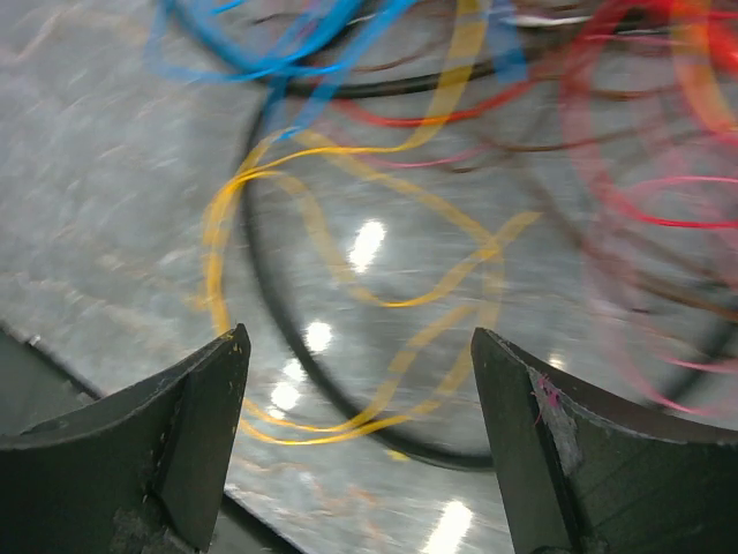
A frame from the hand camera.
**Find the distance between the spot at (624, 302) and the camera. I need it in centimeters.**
17.9cm, roughly.

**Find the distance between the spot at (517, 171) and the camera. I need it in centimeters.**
19.1cm from the camera.

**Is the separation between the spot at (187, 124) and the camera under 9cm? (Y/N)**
N

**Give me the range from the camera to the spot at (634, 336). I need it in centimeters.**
Maybe 17.7cm.

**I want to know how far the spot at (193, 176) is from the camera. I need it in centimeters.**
Around 23.3cm.

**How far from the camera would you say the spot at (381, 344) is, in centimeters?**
20.4cm, roughly.

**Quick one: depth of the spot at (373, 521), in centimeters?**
20.2cm, roughly.

